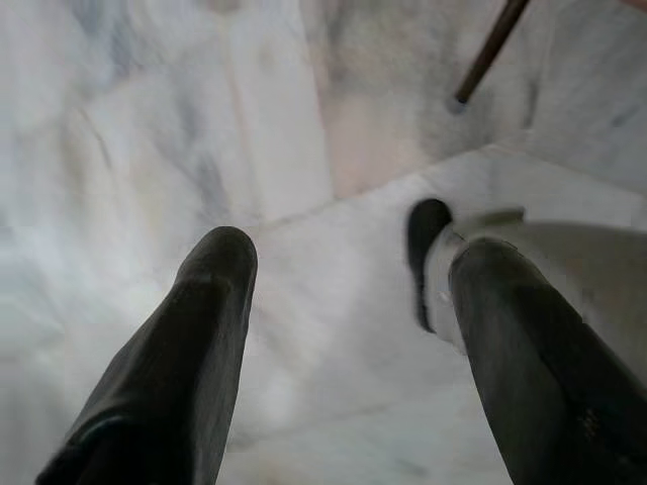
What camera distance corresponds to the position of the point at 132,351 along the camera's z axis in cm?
6.1

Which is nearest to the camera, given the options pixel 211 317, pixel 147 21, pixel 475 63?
pixel 211 317

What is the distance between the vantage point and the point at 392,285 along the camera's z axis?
24.46 inches

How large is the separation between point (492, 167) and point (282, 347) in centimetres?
41.5

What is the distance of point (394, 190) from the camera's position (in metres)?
0.606

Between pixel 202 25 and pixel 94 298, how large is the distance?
0.461 metres

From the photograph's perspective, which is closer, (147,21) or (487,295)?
(487,295)

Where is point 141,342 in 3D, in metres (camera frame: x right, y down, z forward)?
(-0.029, 0.016, 0.062)

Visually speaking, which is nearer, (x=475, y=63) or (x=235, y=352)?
(x=235, y=352)

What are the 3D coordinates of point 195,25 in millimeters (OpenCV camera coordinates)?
(-204, -317, 604)

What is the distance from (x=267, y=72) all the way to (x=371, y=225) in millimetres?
274

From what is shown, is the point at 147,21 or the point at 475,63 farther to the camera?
the point at 147,21

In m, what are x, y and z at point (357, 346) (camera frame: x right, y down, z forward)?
(0.038, 0.165, 0.636)

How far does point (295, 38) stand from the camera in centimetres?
59.7

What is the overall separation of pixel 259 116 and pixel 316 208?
0.162 meters

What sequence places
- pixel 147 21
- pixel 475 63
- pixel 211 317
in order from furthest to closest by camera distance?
pixel 147 21 → pixel 475 63 → pixel 211 317

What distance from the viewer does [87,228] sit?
64.9 cm

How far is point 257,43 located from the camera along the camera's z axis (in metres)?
0.601

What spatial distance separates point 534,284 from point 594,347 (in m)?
0.016

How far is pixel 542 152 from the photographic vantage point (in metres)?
0.581

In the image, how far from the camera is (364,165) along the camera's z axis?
0.606m

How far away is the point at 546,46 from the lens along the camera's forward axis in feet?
1.857

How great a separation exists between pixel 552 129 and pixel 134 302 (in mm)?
684
